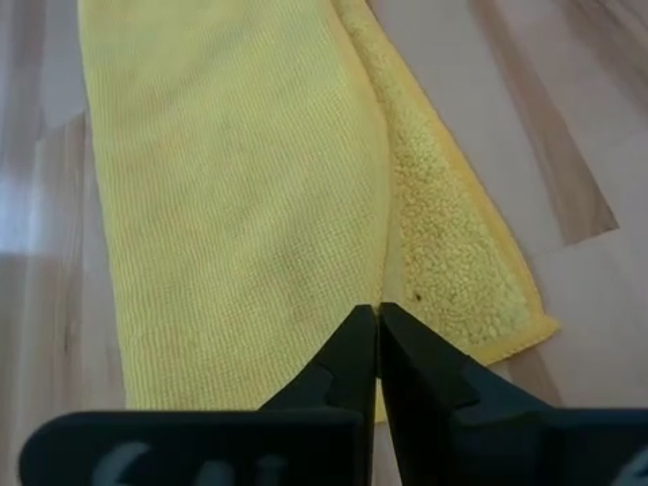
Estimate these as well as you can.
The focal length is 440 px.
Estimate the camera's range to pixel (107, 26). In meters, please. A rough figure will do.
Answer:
About 0.27 meters.
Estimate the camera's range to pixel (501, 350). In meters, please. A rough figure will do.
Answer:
About 0.13 meters.
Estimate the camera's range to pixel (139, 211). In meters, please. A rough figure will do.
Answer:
About 0.21 meters.
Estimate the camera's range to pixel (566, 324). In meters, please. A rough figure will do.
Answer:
About 0.12 meters.
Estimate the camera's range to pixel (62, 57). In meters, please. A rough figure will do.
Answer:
About 0.30 meters.
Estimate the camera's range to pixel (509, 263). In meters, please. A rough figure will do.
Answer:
About 0.13 meters.
